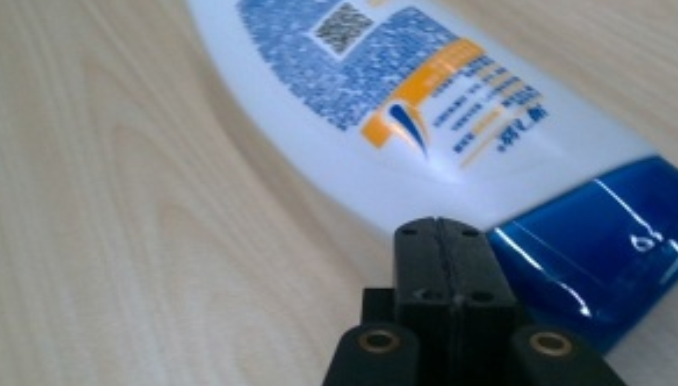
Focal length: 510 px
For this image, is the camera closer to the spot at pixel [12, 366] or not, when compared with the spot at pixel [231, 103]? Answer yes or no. yes
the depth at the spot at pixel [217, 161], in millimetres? 168 millimetres
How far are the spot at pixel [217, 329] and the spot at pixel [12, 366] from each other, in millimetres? 62 millimetres
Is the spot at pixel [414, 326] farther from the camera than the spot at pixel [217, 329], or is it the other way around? the spot at pixel [217, 329]
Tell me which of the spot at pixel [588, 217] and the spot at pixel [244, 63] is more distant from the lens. the spot at pixel [244, 63]
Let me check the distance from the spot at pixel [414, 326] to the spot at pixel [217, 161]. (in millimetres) 112 millimetres
